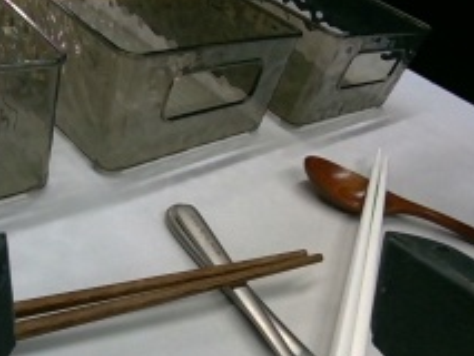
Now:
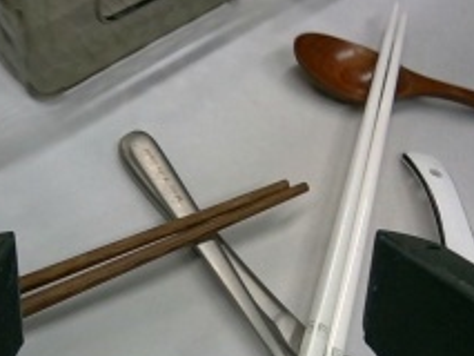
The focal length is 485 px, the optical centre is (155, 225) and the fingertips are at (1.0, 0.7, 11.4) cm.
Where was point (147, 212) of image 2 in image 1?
[188, 264]
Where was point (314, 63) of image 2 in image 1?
[319, 178]
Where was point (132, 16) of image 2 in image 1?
[184, 122]
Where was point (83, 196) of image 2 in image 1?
[135, 245]
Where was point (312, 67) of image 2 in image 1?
[318, 181]
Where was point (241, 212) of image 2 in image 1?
[269, 268]
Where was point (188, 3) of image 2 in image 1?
[221, 124]
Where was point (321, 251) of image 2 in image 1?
[334, 312]
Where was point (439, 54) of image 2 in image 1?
[415, 192]
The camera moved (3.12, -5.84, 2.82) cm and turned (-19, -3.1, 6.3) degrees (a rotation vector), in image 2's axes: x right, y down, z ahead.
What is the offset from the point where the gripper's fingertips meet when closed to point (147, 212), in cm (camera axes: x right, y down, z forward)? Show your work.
In image 1: (188, 264)
Lens distortion: small
With the camera's turn undone = (188, 264) rotated by (19, 3.1, -6.3) degrees = (211, 95)
Disparity in y = 95 - 212 = -117 px
Pixels from centre = 95 - 225 = -130 px
Depth = (focal length * move down - pixels from centre * move ahead) / disparity = (485 * (-5.84) - (-130) * 2.82) / (-117) = (-2832.4 - (-366.6)) / (-117) = -2465.8 / (-117) = 21.1 cm
Right of the camera = (x - centre x) * depth / focal length = (147 - 155) * 21.1 / 485 = -0.3 cm
Down from the camera = (y - centre y) * depth / focal length = (212 - 225) * 21.1 / 485 = -0.6 cm
Offset = (right, down, depth) - fingertips = (-0.3, -0.6, 21.1) - (1.0, 0.7, 11.4) = (-1.3, -1.3, 9.7) cm
Between the fingers? no
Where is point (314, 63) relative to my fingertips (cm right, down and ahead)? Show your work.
In image 1: (319, 178)
Lens distortion: small
With the camera's turn undone = (319, 178) rotated by (19, 3.1, -6.3) degrees = (351, -22)
Disparity in y = -22 - 63 = -85 px
Pixels from centre = -22 - 225 = -247 px
Depth = (focal length * move down - pixels from centre * move ahead) / disparity = (485 * (-5.84) - (-247) * 2.82) / (-85) = (-2832.4 - (-696.54)) / (-85) = -2135.86 / (-85) = 25.1 cm
Right of the camera = (x - centre x) * depth / focal length = (314 - 155) * 25.1 / 485 = 8.2 cm
Down from the camera = (y - centre y) * depth / focal length = (63 - 225) * 25.1 / 485 = -8.4 cm
Offset = (right, down, depth) - fingertips = (8.2, -8.4, 25.1) - (1.0, 0.7, 11.4) = (7.2, -9.1, 13.7) cm
Between the fingers? no
